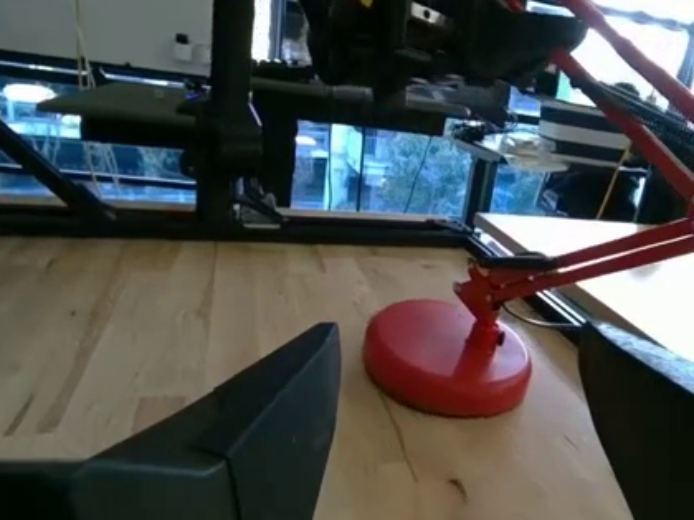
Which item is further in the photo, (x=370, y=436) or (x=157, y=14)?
(x=157, y=14)

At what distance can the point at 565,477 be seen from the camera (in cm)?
35.3

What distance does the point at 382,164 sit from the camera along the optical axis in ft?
10.179

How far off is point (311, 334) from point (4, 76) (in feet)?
12.292

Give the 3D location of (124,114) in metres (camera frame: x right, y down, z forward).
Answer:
(-0.401, -0.266, 1.028)

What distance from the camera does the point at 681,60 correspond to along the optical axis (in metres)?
3.662

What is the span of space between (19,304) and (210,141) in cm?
28.0

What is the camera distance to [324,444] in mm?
95

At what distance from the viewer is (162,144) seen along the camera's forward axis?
104.7 centimetres

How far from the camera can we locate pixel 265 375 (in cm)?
8.3

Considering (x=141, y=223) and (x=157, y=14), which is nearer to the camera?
(x=141, y=223)

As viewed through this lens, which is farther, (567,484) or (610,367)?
(567,484)

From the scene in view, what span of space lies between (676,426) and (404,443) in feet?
1.082

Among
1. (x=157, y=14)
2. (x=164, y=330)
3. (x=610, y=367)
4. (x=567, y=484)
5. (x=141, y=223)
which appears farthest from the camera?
(x=157, y=14)

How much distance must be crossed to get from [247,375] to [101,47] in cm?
340.6

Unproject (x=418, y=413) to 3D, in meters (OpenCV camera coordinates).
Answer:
(0.056, 0.119, 0.412)

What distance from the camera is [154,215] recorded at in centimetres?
77.1

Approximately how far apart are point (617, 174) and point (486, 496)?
2.424m

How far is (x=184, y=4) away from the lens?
2.937 metres

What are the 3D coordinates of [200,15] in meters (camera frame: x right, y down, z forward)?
(-0.773, -1.312, 2.959)

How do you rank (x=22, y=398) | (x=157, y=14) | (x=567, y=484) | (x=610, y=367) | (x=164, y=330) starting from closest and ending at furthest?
(x=610, y=367), (x=567, y=484), (x=22, y=398), (x=164, y=330), (x=157, y=14)

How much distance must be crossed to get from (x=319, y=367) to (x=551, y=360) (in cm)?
47.2

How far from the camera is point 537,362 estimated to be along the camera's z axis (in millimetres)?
502
